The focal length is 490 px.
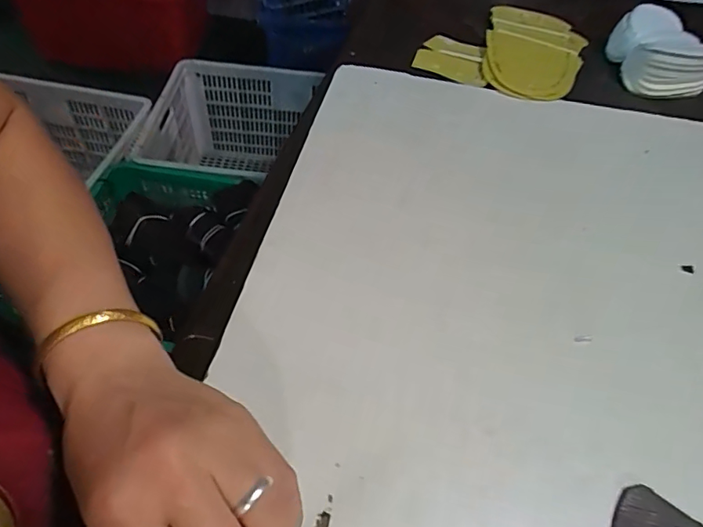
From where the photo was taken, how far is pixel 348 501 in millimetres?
251

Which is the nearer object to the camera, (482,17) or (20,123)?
(20,123)

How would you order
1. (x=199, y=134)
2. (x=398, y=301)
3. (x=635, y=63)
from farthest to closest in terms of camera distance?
(x=199, y=134)
(x=635, y=63)
(x=398, y=301)

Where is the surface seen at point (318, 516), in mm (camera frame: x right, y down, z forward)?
(-17, 128, 245)

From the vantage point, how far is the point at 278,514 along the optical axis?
194 mm

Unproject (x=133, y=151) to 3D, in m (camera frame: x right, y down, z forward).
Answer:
(-0.494, -0.253, 1.094)

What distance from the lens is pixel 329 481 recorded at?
0.839 feet

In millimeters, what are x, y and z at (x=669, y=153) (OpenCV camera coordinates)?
(295, -102, 468)

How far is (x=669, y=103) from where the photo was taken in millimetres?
535

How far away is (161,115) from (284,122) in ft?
1.196

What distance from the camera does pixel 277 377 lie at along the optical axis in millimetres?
293

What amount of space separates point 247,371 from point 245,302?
0.052m

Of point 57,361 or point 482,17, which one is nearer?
point 57,361

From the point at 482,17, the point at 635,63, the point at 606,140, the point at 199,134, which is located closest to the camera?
the point at 606,140

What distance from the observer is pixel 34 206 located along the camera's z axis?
273 mm

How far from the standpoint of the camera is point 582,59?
574mm

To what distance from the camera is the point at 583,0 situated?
29.33 inches

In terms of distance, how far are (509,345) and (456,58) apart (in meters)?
0.330

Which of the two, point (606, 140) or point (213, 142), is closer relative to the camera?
point (606, 140)

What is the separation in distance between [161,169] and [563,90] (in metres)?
0.861

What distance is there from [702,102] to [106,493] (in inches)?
25.61

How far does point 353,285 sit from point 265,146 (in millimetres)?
1257

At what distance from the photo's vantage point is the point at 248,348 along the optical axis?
0.991ft
